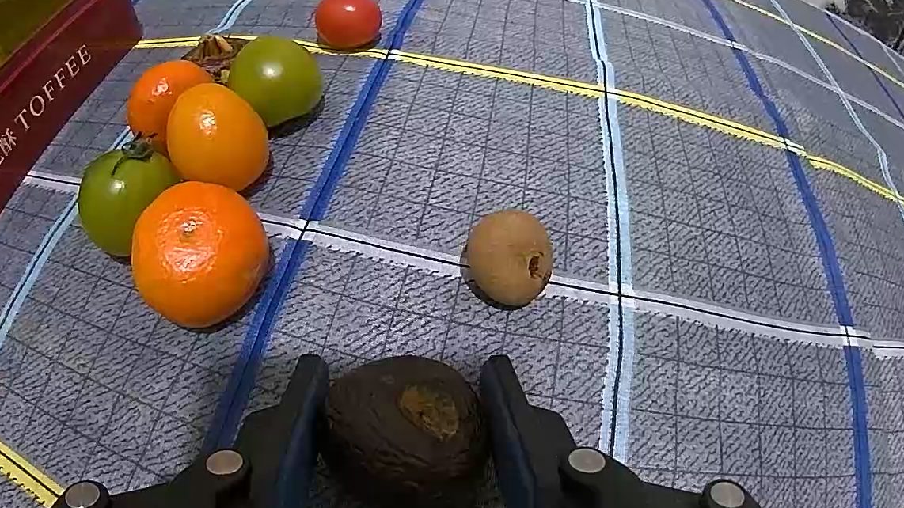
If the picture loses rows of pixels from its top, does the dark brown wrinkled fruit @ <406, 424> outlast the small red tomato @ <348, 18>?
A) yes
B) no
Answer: A) yes
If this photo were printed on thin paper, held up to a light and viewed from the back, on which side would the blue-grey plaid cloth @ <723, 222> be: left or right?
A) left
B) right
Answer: A) left
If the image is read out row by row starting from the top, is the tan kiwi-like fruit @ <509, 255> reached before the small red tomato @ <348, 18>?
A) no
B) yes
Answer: A) no
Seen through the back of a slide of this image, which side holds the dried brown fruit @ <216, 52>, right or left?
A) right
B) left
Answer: A) right
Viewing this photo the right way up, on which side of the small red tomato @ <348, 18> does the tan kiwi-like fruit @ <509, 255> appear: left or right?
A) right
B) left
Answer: A) right
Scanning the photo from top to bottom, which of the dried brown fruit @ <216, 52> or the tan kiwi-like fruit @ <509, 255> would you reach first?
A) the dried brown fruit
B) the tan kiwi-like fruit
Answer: A) the dried brown fruit
